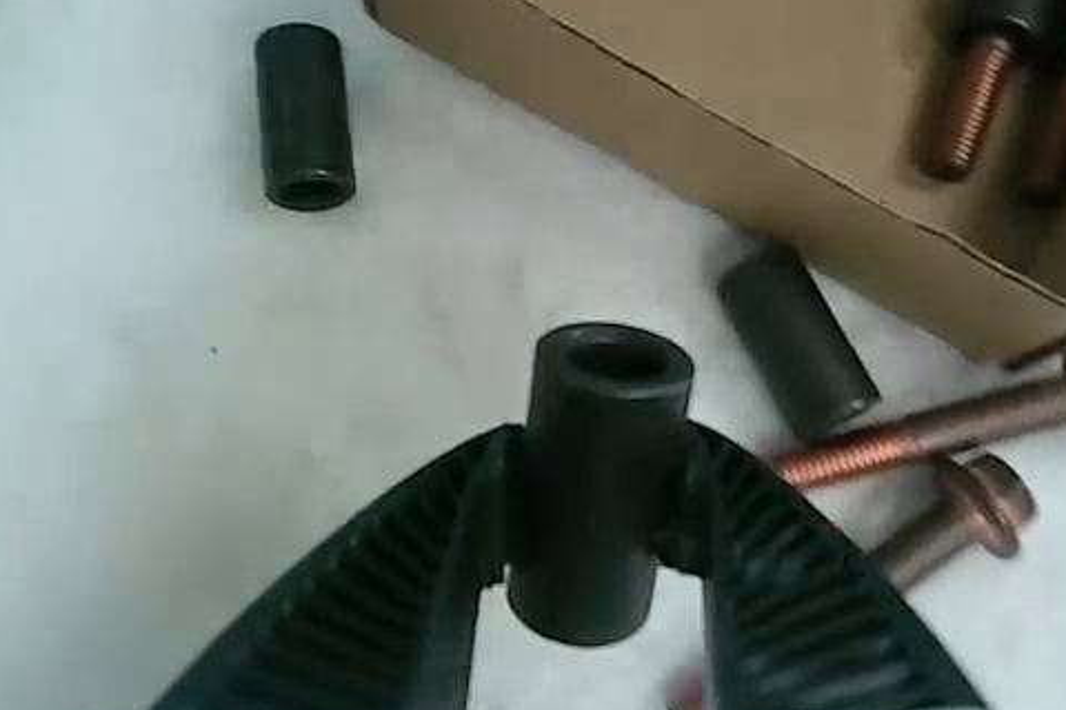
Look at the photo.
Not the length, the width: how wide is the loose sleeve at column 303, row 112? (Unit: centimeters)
Probably around 1.7 cm.
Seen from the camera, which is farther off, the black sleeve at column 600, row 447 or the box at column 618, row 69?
The box is further away.
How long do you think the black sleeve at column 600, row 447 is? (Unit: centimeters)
4.0 cm or so.
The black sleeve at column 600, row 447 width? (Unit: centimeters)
About 1.6 cm.
